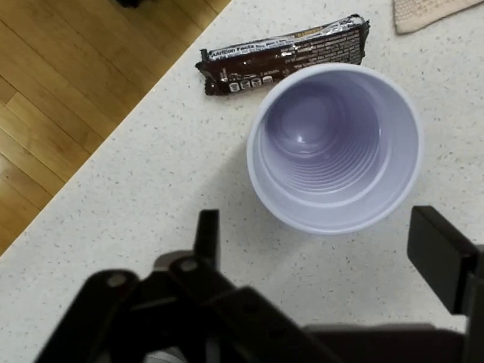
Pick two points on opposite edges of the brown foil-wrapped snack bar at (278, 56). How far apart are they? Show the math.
Physical size ≈ 12.2 cm
Opposite edges: (203, 74), (366, 36)
Apparent size = √((366 - 203)² + (74 - 36)²) = 167 px
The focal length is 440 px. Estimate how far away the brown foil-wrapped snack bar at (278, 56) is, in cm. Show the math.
Depth = focal length × physical size / apparent size = 440 × 12.2 / 167 = 32.1 cm
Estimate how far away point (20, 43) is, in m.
1.108
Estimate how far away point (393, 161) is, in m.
0.258
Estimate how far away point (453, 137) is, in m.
0.362
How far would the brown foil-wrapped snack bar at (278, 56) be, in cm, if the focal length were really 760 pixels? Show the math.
Depth = focal length × physical size / apparent size = 760 × 12.2 / 167 = 55.5 cm
